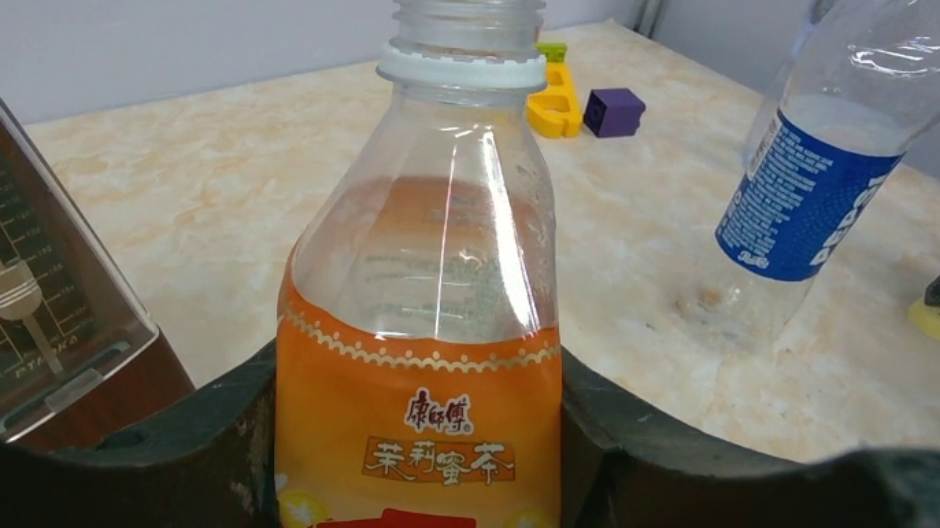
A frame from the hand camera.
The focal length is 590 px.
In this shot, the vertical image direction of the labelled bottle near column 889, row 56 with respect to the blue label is up.
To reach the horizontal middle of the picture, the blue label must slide left.
